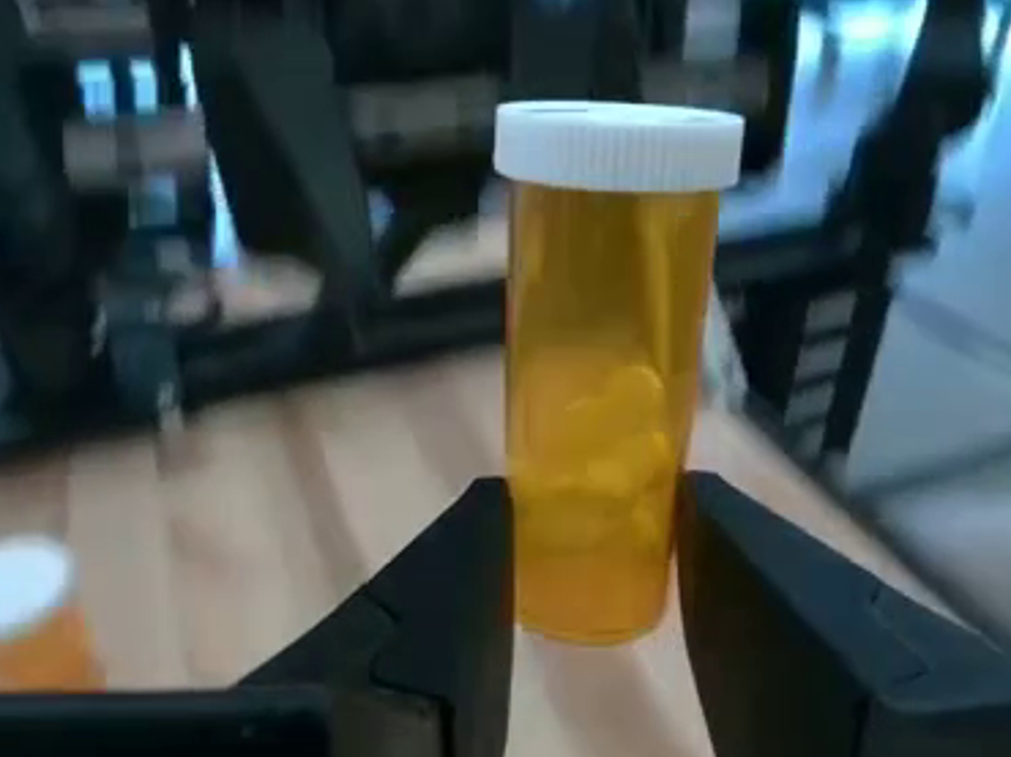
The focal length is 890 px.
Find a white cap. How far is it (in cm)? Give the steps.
Position in the image: (569, 146)
Edge pixels: (495, 146), (739, 146)
Size in the image = 739 - 495 = 244 px
Real size ≈ 2.5 cm
Distance from the camera = focal length · real size / size in the image = 890 · 2.5 / 244 = 9.1 cm
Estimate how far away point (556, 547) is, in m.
0.10
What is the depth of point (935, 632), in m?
0.07
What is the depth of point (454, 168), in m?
0.23
